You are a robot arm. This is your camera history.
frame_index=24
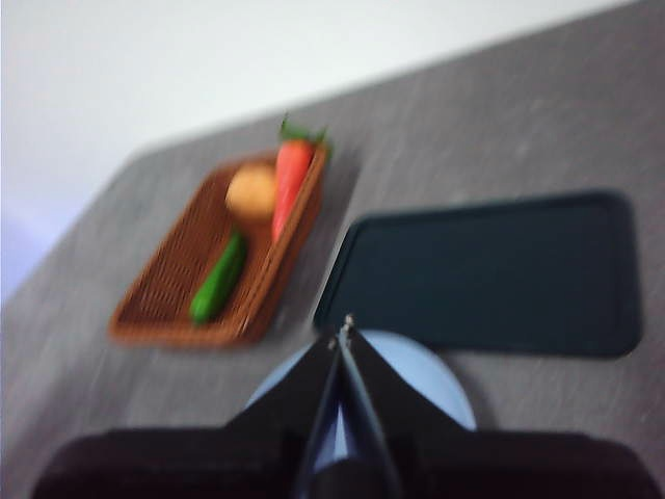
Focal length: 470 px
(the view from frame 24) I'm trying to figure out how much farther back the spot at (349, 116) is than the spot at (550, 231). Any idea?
30.8 cm more distance.
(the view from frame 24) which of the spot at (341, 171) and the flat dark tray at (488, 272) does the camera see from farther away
It would be the spot at (341, 171).
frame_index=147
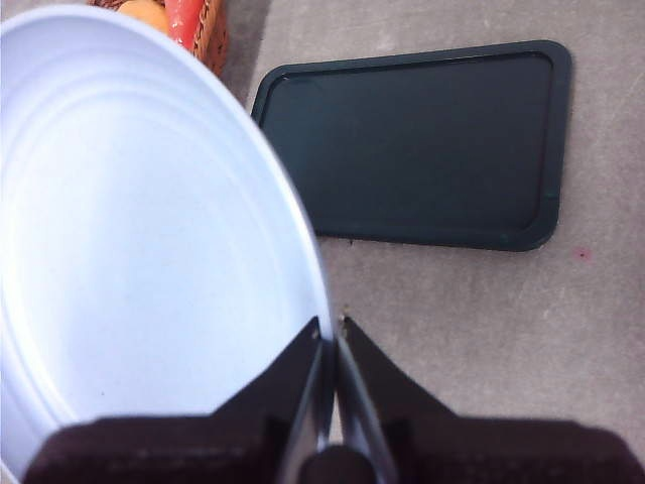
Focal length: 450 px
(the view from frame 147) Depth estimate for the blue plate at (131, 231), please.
The depth is 16.8 cm.
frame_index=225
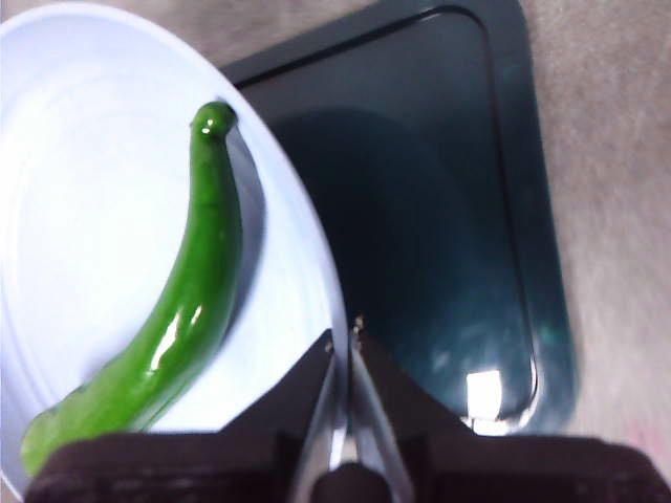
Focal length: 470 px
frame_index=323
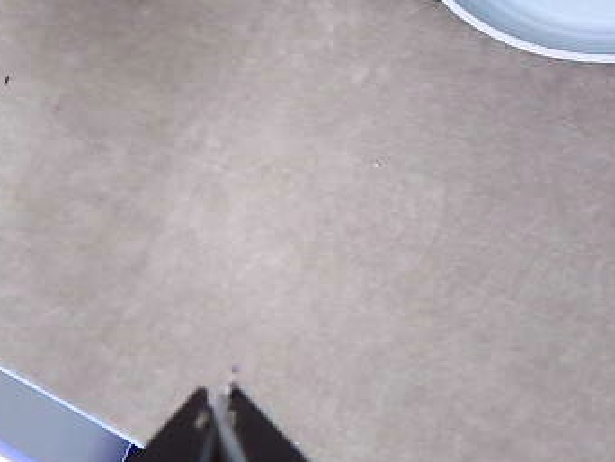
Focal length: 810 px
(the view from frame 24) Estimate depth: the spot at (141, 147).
It's about 99.3 cm away.
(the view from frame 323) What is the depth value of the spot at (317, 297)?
Around 38.9 cm.
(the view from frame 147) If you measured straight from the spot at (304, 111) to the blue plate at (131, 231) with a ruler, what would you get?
About 27.8 cm.
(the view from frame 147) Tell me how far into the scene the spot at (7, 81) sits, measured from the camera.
15.7 cm or so.
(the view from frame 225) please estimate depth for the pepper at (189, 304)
It's 14.0 cm away.
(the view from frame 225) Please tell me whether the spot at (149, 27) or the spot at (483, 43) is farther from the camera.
The spot at (483, 43) is the farther one.
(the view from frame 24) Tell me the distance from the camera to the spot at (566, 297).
Depth: 35.8 cm.
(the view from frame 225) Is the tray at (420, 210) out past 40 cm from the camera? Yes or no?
No.
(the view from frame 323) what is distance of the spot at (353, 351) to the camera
The spot at (353, 351) sits about 37.9 cm away.
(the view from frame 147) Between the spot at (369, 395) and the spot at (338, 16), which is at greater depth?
It's the spot at (338, 16).
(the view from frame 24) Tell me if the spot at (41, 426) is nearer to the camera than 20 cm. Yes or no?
No.
